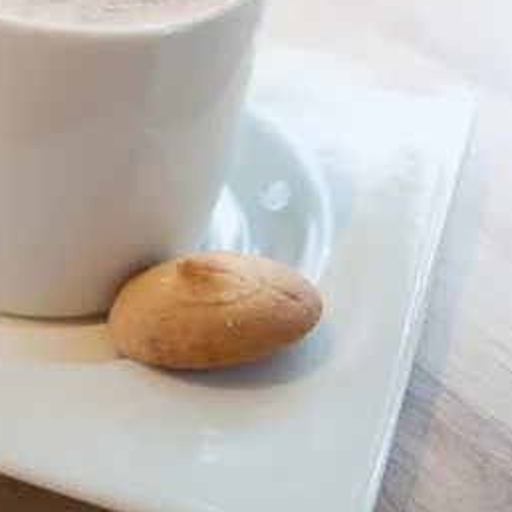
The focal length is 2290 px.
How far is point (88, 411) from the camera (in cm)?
42.3
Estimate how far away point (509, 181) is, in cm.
51.8
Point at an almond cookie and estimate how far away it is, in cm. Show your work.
Pixel: (213, 312)
Edges: (110, 322), (320, 300)
Size in pixels = √((320 - 110)² + (322 - 300)²) = 211 px
Actual size ≈ 4.0 cm
Distance from the camera = focal length × actual size / size in pixels = 2290 × 4.0 / 211 = 43.4 cm
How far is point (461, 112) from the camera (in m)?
0.517
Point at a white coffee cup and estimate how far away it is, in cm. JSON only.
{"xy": [42, 135], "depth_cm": 43.0}
